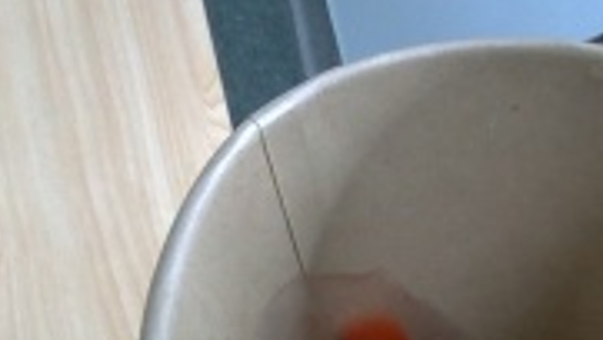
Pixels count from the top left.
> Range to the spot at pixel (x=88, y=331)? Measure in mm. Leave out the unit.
385
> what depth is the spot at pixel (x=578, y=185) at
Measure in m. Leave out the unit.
0.100
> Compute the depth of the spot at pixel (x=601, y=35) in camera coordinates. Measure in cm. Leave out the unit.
136.7
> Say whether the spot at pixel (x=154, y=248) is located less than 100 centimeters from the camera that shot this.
Yep.
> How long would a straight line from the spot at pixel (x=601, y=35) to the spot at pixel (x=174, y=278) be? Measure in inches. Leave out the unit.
57.0
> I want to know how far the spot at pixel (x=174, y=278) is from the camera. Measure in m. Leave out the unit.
0.075
